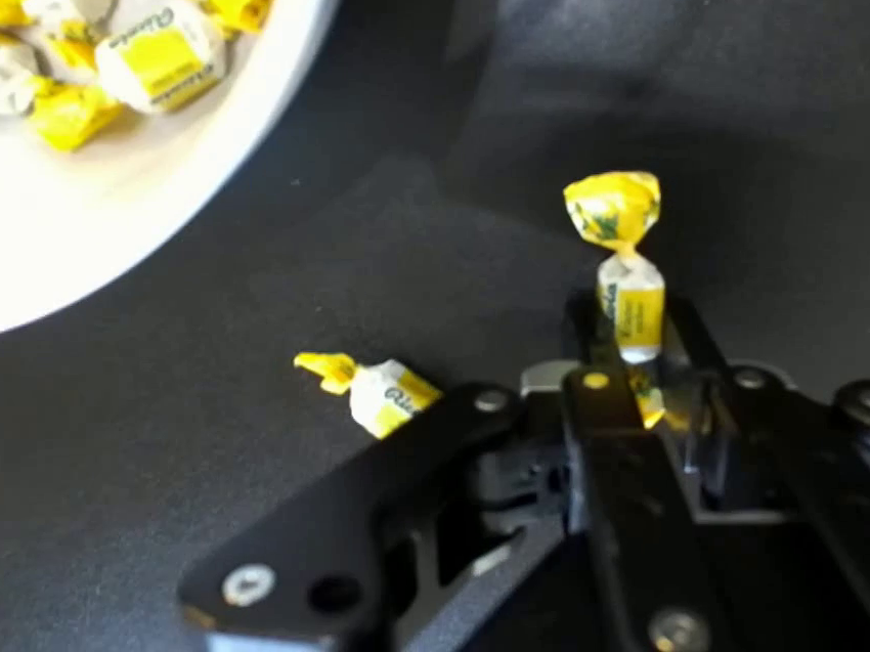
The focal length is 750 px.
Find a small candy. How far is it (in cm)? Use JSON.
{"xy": [161, 61], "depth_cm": 14.7}
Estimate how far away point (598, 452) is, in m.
0.100
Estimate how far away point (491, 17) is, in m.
0.165
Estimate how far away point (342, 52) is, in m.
0.170
